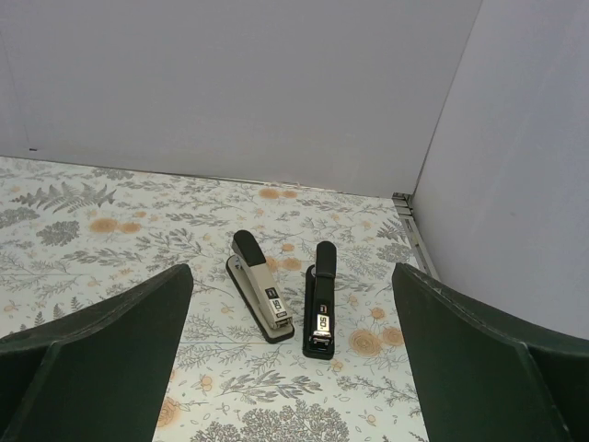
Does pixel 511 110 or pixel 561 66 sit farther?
pixel 511 110

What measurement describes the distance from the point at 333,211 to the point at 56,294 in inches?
17.71

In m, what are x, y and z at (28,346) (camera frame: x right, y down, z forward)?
(-0.047, 0.022, 0.063)

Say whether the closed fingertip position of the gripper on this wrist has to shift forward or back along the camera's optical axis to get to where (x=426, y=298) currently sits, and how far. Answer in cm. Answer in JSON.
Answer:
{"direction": "back", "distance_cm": 3.8}

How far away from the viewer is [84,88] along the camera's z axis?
65.2 centimetres

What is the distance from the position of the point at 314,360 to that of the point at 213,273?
0.611 ft

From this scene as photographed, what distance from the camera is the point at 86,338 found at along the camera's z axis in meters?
0.075

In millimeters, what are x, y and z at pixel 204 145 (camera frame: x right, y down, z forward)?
(-178, -158, 715)

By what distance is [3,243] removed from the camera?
50.3 centimetres

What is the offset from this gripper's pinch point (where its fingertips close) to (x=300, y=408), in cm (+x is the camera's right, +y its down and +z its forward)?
(0.7, 16.8, 21.8)

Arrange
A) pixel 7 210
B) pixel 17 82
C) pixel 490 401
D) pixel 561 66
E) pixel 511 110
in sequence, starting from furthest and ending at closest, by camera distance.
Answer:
1. pixel 17 82
2. pixel 7 210
3. pixel 511 110
4. pixel 561 66
5. pixel 490 401

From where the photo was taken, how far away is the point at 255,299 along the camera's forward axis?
464mm

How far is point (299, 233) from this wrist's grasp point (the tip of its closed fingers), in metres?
0.461

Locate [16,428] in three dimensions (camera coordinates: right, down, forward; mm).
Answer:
(-47, 34, 60)

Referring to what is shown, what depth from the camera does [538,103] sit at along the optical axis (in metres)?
0.418

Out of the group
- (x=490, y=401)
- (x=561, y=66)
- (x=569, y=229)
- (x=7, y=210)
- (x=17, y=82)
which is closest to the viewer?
(x=490, y=401)

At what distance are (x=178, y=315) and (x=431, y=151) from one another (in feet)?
2.204

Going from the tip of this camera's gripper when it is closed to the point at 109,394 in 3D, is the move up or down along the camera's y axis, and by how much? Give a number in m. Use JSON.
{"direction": "down", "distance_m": 0.021}

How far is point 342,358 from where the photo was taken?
42.2 cm

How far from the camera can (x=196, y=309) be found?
1.486ft

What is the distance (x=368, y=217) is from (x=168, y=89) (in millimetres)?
434

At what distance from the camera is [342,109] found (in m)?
0.672

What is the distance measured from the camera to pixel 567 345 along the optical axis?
67mm

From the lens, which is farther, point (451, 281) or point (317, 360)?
point (451, 281)

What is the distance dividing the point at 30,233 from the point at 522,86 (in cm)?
70.5

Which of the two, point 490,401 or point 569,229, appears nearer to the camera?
point 490,401

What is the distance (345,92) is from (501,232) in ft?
1.185
